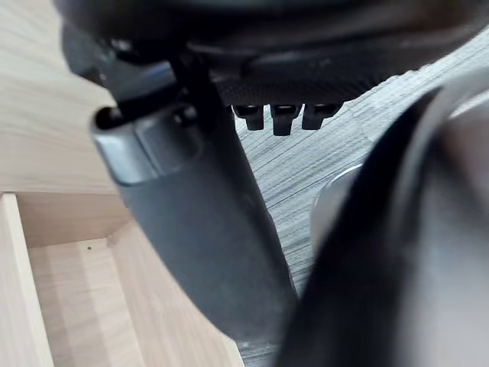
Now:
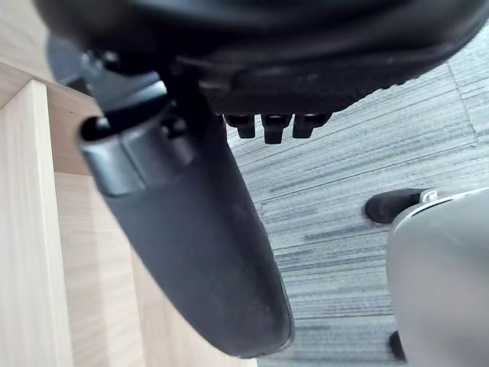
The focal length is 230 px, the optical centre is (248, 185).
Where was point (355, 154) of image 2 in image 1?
[292, 173]
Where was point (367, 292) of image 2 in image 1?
hidden
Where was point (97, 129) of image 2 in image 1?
on the gripper
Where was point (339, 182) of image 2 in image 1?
[286, 200]
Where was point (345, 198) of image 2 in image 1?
[293, 212]
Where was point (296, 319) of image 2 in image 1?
hidden
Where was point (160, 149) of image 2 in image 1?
on the gripper
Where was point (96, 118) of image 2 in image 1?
on the gripper
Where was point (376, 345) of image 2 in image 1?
hidden
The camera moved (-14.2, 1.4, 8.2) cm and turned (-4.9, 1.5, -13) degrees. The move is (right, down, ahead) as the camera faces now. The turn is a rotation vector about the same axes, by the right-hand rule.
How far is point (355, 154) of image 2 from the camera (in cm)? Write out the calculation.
Match in image 1: (292, 173)
Lens distortion: small
Corrected for the turn = (292, 173) rotated by (4.9, -1.5, 13) degrees = (290, 163)
Disparity in x = 290 - 355 = -65 px
Pixels from centre = 290 - 248 = 42 px
Depth = (focal length × move right - pixels from centre × move ahead) / disparity = (230 × (-14.2) - 42 × 8.2) / (-65) = (-3266 - 344.4) / (-65) = -3610.4 / (-65) = 55.5 cm
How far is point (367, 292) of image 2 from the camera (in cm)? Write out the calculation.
Match in image 1: hidden, so can't triangulate
Depth by eye ≈ 52.7 cm
